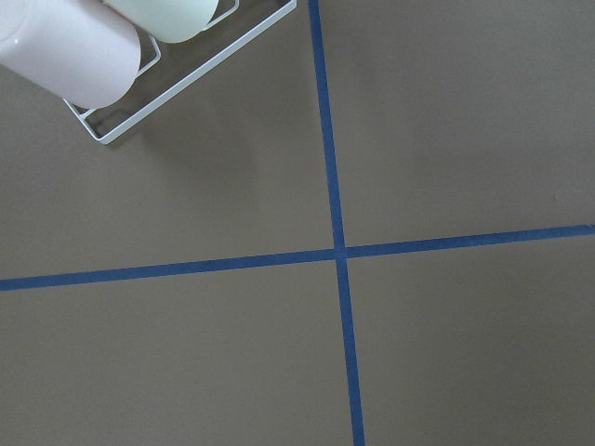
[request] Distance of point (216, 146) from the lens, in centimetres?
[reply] The camera is 39.4cm from point (216, 146).
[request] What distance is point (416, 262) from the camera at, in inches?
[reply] About 15.4in from the camera.
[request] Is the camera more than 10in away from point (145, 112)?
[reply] yes
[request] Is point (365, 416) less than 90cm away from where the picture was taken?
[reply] yes
